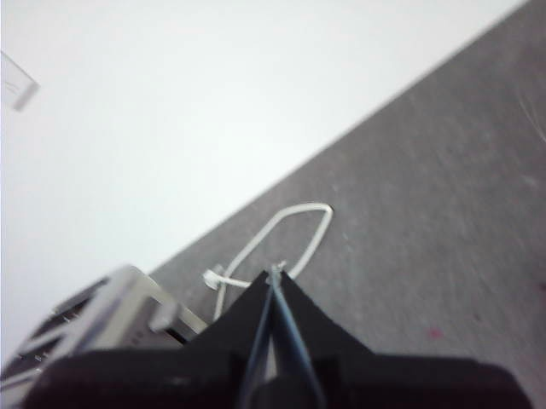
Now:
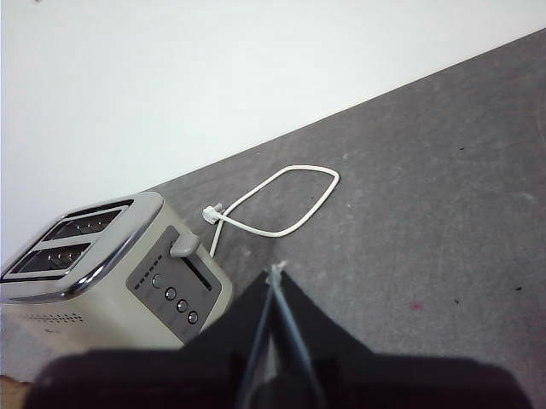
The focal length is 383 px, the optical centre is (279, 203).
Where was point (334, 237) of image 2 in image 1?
[336, 274]
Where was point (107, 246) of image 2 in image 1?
[77, 336]
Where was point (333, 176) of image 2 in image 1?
[326, 212]
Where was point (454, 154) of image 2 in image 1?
[442, 158]
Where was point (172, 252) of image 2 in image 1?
[152, 326]
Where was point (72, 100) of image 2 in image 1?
[66, 197]
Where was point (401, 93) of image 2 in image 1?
[380, 114]
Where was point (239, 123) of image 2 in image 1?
[229, 181]
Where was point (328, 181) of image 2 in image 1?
[322, 218]
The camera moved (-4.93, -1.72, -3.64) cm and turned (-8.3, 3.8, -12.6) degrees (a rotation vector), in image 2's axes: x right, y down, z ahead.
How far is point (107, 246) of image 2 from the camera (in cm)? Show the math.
In image 1: (77, 336)
Lens distortion: small
Without the rotation = (77, 336) rotated by (8.3, -3.8, 12.6) degrees = (32, 231)
Shift in x = 32 − 107 = -75 px
Pixels from centre = 32 − 279 = -247 px
Depth = (focal length × move right − pixels from centre × move ahead) ÷ shift = (383 × (-4.93) − (-247) × (-3.64)) ÷ (-75) = (-1888.19 − 899.08) ÷ (-75) = -2787.27 ÷ (-75) = 37.2 cm
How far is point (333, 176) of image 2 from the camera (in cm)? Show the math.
In image 1: (326, 212)
Lens distortion: small
Without the rotation = (326, 212) rotated by (8.3, -3.8, 12.6) degrees = (304, 164)
Shift in x = 304 − 333 = -29 px
Pixels from centre = 304 − 279 = 25 px
Depth = (focal length × move right − pixels from centre × move ahead) ÷ shift = (383 × (-4.93) − 25 × (-3.64)) ÷ (-29) = (-1888.19 − (-91)) ÷ (-29) = -1797.19 ÷ (-29) = 62.0 cm
